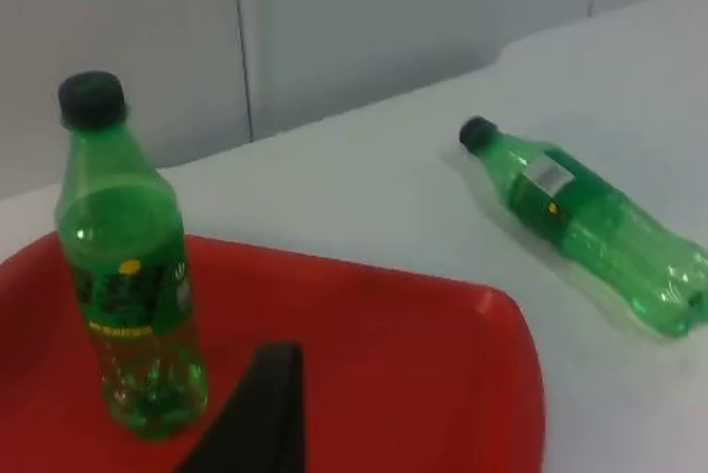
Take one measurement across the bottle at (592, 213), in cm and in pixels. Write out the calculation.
Actual size: about 5.8 cm
Endpoints: (564, 254), (612, 186)
Size in the image = sqrt((612 - 564)^2 + (254 - 186)^2) = 83 px
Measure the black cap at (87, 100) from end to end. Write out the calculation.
Actual size: about 2.9 cm
Endpoints: (60, 107), (122, 93)
Size in the image = sqrt((122 - 60)^2 + (107 - 93)^2) = 64 px
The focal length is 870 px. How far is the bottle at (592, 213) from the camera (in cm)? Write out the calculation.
Depth = focal length * actual size / size in the image = 870 * 5.8 / 83 = 60.8 cm
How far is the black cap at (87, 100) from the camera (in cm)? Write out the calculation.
Depth = focal length * actual size / size in the image = 870 * 2.9 / 64 = 39.4 cm
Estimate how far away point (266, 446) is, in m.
0.087
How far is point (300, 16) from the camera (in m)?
0.762
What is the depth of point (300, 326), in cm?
60.0
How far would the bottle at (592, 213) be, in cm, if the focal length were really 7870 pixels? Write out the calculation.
Depth = focal length * actual size / size in the image = 7870 * 5.8 / 83 = 550.0 cm
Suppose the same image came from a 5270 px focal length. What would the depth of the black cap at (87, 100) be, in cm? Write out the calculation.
Depth = focal length * actual size / size in the image = 5270 * 2.9 / 64 = 238.8 cm
